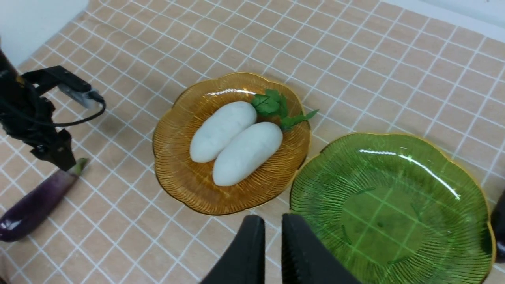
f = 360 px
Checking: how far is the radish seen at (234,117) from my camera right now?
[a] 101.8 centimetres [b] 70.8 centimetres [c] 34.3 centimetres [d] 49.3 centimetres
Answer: [d]
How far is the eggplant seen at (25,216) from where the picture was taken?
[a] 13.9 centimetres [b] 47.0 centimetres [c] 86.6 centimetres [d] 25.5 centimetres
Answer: [b]
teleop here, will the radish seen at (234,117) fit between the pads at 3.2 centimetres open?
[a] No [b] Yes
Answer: [a]
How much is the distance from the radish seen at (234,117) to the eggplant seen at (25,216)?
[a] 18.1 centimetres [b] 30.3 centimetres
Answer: [b]
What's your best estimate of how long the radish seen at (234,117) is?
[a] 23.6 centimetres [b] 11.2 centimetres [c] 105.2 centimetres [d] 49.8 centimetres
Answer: [b]
